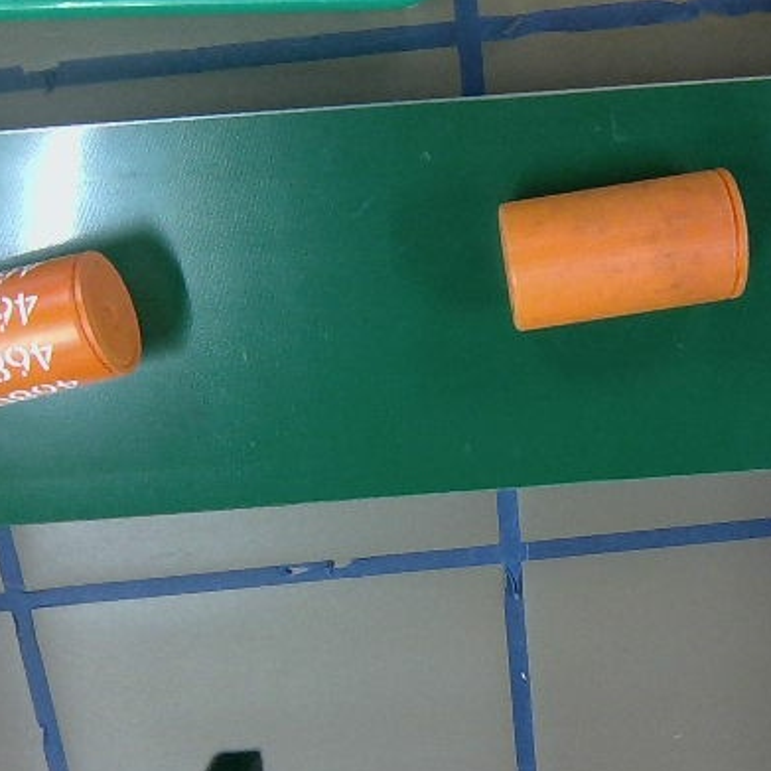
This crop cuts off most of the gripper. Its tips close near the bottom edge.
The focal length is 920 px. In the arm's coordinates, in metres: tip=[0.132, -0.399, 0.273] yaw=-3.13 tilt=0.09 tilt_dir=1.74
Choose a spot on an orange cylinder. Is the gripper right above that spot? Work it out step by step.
Orange cylinder: at (42, 328)
Where the gripper would land: (492, 475)
Gap right in the image ≈ -0.156 m
Gap up in the image ≈ 0.065 m
Image right, in the arm's axes = (cos(yaw), sin(yaw)) = (cos(-3.13), sin(-3.13)) = (-1.000, -0.012)
Image up, in the arm's axes = (-sin(yaw), cos(yaw)) = (0.012, -1.000)
Move = gap right × image right + gap up × image up = -0.156 × (-1.000, -0.012) + 0.065 × (0.012, -1.000) = (0.157, -0.063) m
New position = tip + move = (0.132, -0.399) + (0.157, -0.063) = (0.289, -0.462) m
Distance to move = √(0.157² + (-0.063)²) = 0.169 m
Lined up (within 0.02 m)? 0.169 ≥ 0.02, so no
